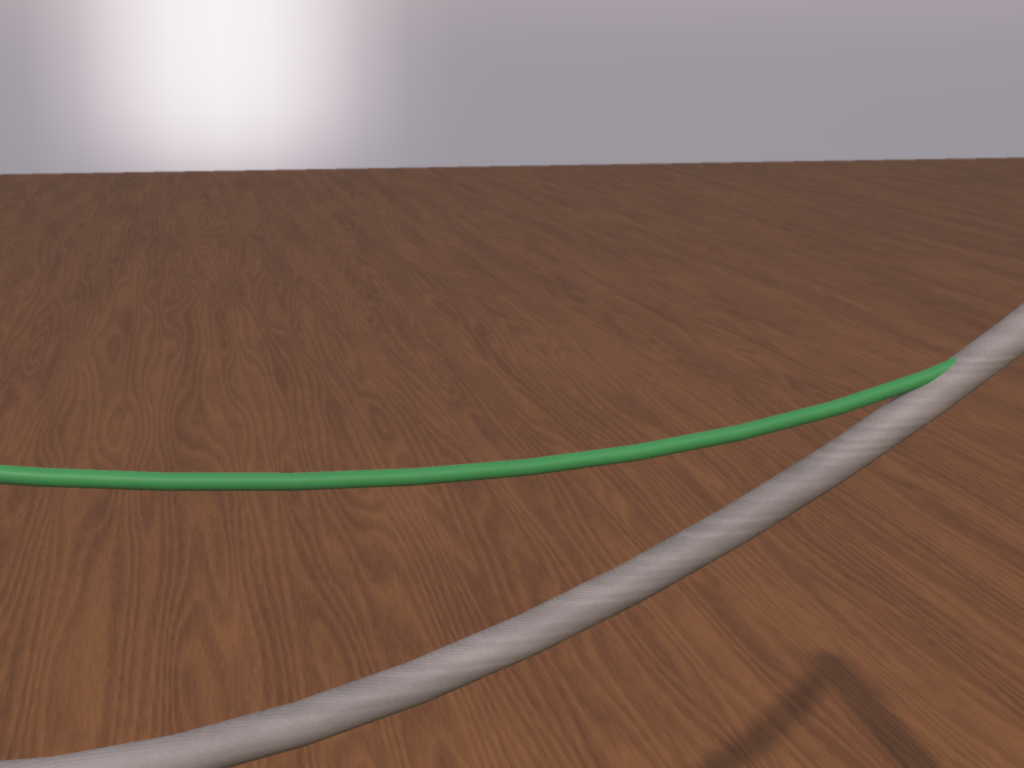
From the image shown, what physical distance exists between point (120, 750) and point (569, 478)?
995 mm

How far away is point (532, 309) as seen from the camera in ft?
7.093

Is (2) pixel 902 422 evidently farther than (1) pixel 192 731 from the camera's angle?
Yes

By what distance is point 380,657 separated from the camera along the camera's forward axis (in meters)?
0.967

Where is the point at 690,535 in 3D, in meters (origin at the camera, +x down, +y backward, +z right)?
(0.033, -0.402, 0.038)

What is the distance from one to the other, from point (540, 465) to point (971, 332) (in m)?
1.675

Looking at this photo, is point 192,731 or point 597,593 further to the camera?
point 597,593

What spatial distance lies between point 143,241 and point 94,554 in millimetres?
1769

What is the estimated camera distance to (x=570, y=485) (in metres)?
1.329

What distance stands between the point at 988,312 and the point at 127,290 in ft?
3.422

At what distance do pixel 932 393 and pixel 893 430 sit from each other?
0.013 m

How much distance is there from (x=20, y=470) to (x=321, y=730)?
80mm

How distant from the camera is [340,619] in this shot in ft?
3.377

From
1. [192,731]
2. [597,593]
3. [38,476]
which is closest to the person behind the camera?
[38,476]

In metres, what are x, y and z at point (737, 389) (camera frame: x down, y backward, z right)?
(0.005, -1.680, 0.203)

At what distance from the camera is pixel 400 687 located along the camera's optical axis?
37.9 centimetres

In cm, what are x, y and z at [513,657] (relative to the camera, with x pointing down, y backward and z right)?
(5.7, -38.8, 0.0)

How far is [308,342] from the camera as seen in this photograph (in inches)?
76.36

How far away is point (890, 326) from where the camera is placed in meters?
2.030

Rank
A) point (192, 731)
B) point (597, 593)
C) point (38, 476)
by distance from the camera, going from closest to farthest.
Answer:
point (38, 476)
point (192, 731)
point (597, 593)

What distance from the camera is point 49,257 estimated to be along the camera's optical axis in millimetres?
2672

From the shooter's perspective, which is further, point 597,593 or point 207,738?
point 597,593

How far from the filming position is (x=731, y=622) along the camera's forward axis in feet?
3.352
